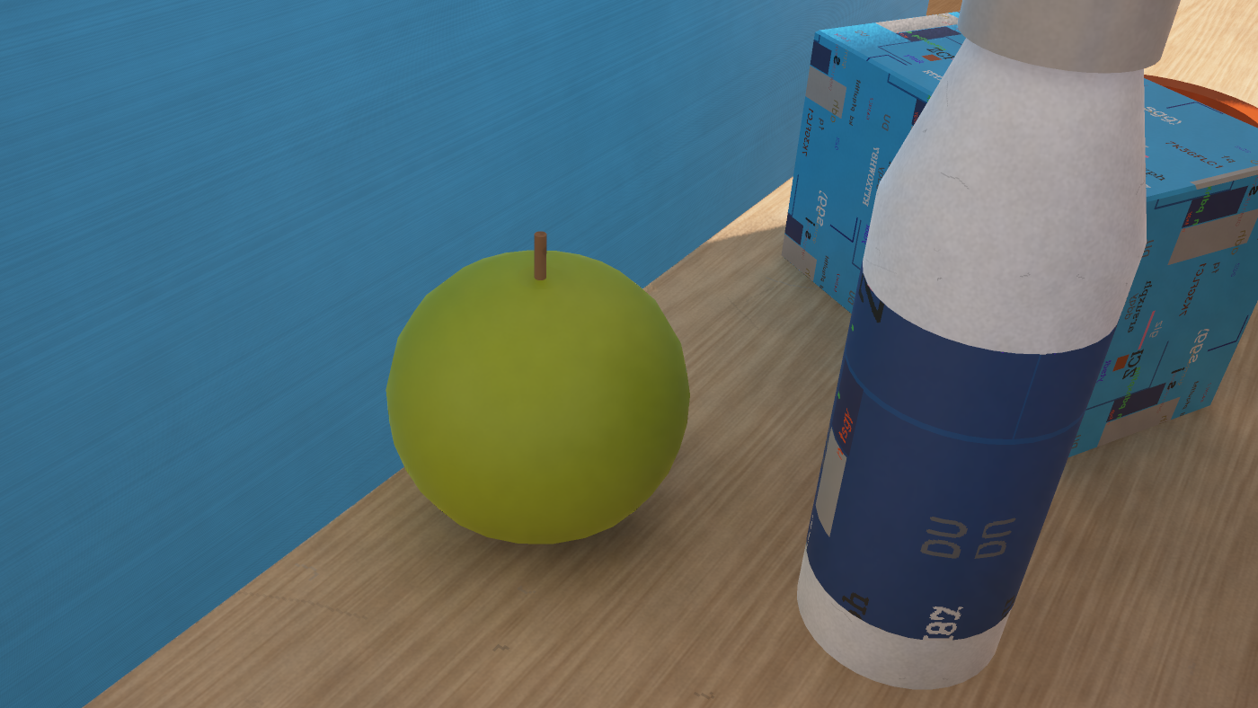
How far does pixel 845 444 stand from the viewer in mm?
204

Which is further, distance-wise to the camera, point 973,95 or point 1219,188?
point 1219,188

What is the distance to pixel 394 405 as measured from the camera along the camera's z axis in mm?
228

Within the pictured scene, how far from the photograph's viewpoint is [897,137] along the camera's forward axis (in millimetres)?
297

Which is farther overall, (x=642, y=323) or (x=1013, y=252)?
(x=642, y=323)

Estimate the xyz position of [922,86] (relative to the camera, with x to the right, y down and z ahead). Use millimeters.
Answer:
(77, -70, 285)

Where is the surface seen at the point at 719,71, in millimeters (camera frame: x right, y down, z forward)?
(87, -271, 1046)

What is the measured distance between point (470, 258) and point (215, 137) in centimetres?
25.9

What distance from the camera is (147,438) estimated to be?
62.2 cm

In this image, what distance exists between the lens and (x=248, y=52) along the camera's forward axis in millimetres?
584

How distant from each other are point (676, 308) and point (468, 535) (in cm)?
11.3

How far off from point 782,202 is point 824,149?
68mm

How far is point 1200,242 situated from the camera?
0.257 m

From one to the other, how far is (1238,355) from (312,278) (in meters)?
0.526

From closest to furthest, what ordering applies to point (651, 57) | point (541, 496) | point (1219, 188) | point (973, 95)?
1. point (973, 95)
2. point (541, 496)
3. point (1219, 188)
4. point (651, 57)

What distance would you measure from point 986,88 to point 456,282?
0.116 m

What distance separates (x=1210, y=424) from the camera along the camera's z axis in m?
0.299

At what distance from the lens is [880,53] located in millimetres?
305

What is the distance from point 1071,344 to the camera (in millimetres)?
174

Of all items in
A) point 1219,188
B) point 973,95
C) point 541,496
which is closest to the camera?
point 973,95

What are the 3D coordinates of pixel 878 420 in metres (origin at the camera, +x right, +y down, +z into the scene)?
(0.044, 0.012, 0.193)

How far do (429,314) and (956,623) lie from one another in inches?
4.80
